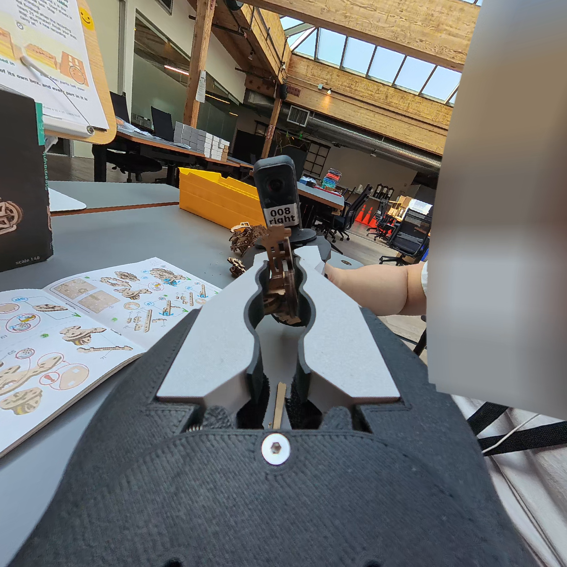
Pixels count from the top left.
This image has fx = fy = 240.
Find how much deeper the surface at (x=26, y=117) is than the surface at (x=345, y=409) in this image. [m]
0.159 meters
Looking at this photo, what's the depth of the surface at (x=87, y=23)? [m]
0.390 meters
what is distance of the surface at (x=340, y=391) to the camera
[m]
0.065 meters
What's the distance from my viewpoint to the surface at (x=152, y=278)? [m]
0.329 meters
